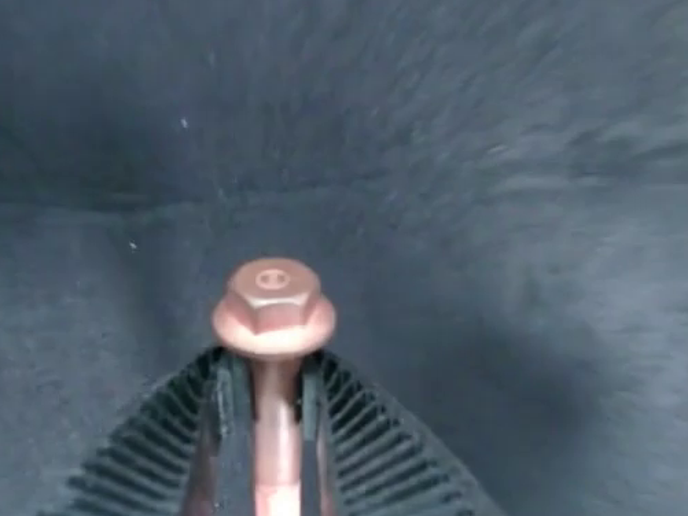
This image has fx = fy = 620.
Q1. depth of the surface at (464,247)
Give it in centimetres. Roughly is fine. Answer in a sentence.
A1. The surface at (464,247) lies at roughly 17 cm from the camera.

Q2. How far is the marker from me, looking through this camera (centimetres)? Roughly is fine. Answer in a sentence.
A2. I can't answer that: there isn't a marker in the photo.

Q3. Quick one: depth of the surface at (26,476) (centimetres)? Roughly is fine. Answer in a sentence.
A3. The depth of the surface at (26,476) is 18 cm.

Q4. Can you tell me which is farther away, the surface at (73,198) or the copper-coloured bolt? Answer in a sentence.
A4. Comparing the surface at (73,198) with the copper-coloured bolt, the object at greater depth is the surface at (73,198).

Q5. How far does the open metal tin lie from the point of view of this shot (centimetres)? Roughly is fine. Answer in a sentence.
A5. There isn't an open metal tin in this view.

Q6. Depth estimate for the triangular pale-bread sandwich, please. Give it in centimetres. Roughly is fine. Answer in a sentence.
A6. I don't see the triangular pale-bread sandwich anywhere in the frame.

